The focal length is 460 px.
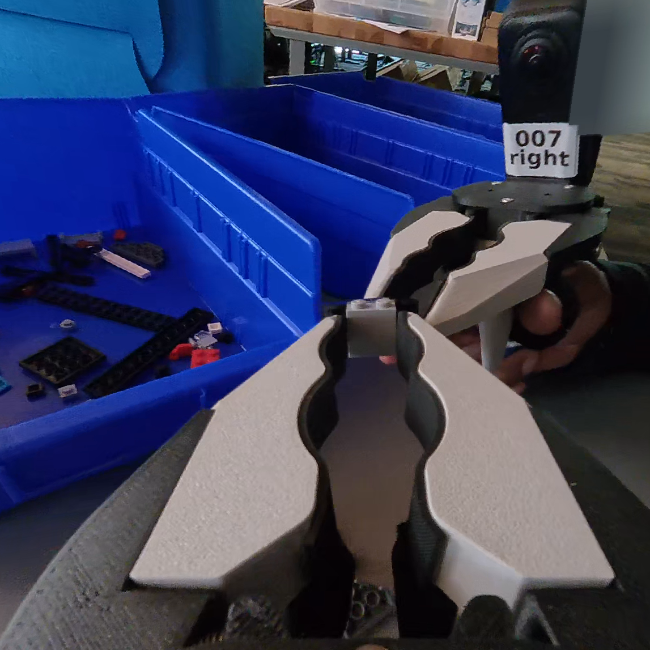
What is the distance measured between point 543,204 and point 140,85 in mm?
405

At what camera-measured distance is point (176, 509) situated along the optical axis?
7.4cm

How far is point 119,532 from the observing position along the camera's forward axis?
0.232 feet

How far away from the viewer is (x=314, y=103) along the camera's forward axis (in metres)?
0.542

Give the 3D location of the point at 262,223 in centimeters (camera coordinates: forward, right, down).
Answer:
(25.8, -3.2, -5.2)

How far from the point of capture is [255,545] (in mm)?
67

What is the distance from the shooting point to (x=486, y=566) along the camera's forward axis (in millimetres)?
60

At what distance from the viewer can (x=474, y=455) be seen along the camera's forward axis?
79mm

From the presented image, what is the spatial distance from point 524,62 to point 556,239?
9.6cm

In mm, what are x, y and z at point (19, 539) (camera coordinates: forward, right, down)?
(200, -128, 93)

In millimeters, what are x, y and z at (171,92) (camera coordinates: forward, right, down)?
(448, -133, -203)

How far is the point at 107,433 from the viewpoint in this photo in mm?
194

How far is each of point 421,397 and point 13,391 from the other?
256 millimetres

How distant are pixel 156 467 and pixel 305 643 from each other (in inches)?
1.73

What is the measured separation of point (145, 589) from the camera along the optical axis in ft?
0.205

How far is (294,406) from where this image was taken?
95 millimetres
